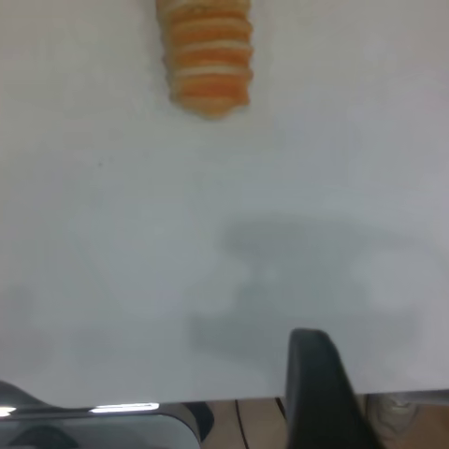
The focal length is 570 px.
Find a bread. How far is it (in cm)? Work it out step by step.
Position in the image: (206, 33)
Edge pixels: (165, 58), (250, 58)
Span in pixels = 250 - 165 = 85 px
True span ~ 5.9 cm
Depth = focal length * true span / span in pixels = 570 * 5.9 / 85 = 39.6 cm
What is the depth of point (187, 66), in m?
0.384
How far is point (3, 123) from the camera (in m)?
0.421
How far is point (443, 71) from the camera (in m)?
0.420
